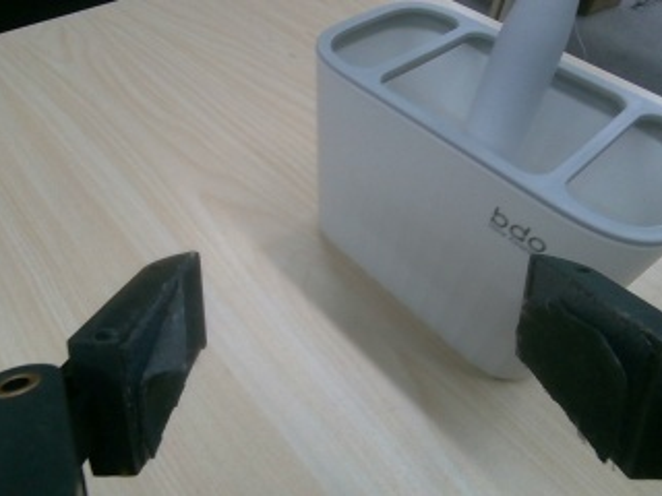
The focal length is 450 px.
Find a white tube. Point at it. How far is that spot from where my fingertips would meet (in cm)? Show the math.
Where the fingertips would meet: pixel (355, 273), depth ≈ 11.2 cm
White tube: pixel (534, 34), depth ≈ 14.5 cm
Ahead = object depth − fingertip depth = 14.5 − 11.2 = 3.3 cm
Right of the fingertips ≈ 6.1 cm
Down from the fingertips ≈ -7.6 cm
Straight-line distance = √(ahead² + right² + down²) = √(3.3² + 6.1² + (-7.6)²) = 10.3 cm
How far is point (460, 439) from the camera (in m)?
0.20
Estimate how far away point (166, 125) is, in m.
0.32
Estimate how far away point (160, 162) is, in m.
0.30
